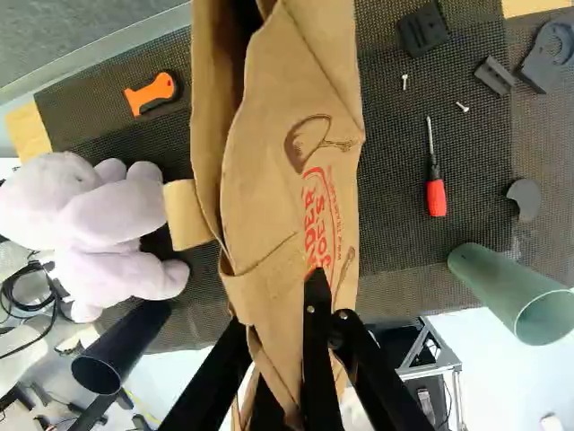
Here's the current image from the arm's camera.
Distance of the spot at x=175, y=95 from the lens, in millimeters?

368

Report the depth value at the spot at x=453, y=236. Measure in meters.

0.406

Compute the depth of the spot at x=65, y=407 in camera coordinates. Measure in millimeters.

1603

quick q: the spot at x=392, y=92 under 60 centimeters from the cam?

Yes

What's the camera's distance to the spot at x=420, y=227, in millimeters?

407

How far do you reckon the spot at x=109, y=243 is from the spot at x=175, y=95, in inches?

10.4

